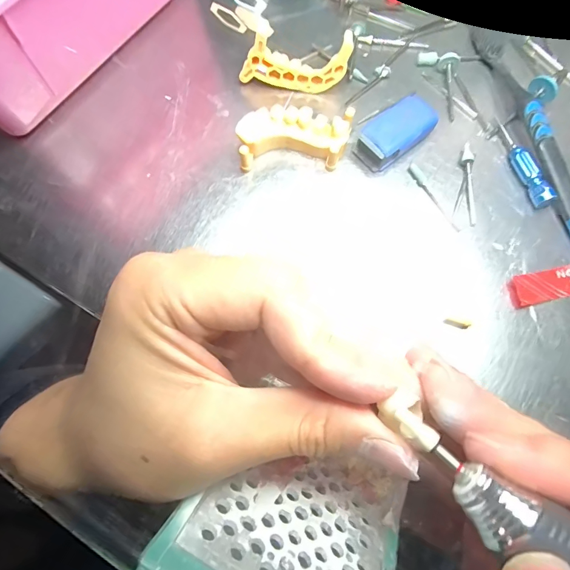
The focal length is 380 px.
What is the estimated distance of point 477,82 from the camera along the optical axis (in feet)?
0.783

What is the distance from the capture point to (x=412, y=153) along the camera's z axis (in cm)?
21.8

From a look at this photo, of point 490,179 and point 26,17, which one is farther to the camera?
point 490,179

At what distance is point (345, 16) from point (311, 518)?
0.953 feet

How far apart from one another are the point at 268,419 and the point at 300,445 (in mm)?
12

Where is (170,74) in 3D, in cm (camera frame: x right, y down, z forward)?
(-7.0, -12.9, 23.4)

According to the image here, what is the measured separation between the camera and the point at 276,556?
0.116 m

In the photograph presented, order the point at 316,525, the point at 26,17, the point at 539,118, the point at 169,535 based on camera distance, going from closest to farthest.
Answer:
the point at 169,535 → the point at 316,525 → the point at 26,17 → the point at 539,118

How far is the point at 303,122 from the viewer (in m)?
0.206

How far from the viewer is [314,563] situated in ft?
0.392

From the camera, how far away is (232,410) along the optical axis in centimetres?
11.0

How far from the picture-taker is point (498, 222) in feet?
0.679

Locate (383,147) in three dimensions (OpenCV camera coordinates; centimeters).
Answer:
(5.3, -7.4, 20.3)

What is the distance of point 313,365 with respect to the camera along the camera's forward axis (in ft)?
0.326

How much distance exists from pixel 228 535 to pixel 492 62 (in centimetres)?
28.9

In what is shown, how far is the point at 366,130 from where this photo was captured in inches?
8.10

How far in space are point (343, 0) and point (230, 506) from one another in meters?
0.297

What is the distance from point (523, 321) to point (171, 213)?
19.0 cm

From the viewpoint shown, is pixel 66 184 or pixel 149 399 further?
pixel 66 184

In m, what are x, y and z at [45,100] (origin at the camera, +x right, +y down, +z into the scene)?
(-0.134, -0.104, 0.214)

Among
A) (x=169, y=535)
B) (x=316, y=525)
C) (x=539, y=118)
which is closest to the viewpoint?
(x=169, y=535)

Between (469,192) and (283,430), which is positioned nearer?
(283,430)

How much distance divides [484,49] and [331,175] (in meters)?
0.135
